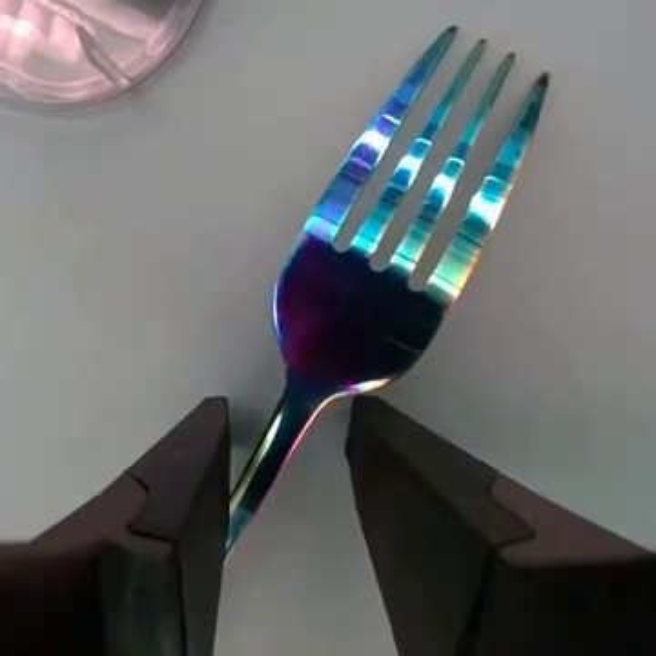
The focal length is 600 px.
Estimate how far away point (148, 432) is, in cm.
11.5
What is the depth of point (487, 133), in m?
0.102
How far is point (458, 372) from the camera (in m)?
0.106
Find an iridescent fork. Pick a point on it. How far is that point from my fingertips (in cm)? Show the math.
Where the fingertips would meet: at (300, 429), depth ≈ 10.9 cm
Iridescent fork: at (354, 321), depth ≈ 9.9 cm
Ahead = object depth − fingertip depth = 9.9 − 10.9 = -1.0 cm
Right of the fingertips ≈ 0.8 cm
Down from the fingertips ≈ -1.9 cm
Distance = √(ahead² + right² + down²) = √((-1.0)² + 0.8² + (-1.9)²) = 2.3 cm
